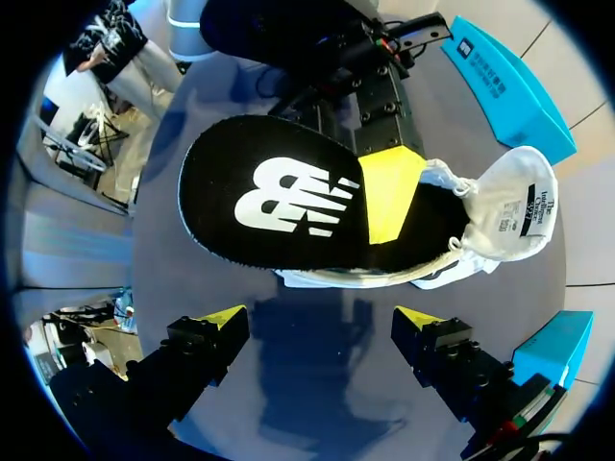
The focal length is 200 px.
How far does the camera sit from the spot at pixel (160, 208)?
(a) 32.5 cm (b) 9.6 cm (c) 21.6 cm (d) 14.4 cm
c
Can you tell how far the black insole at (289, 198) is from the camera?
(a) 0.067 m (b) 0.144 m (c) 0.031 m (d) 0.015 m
a
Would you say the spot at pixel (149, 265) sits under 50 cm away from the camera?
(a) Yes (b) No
a
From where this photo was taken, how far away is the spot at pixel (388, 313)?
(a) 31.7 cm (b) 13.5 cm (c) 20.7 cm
c
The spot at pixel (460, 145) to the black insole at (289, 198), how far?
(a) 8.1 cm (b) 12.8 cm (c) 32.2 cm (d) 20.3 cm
c
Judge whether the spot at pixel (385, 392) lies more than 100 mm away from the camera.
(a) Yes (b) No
a
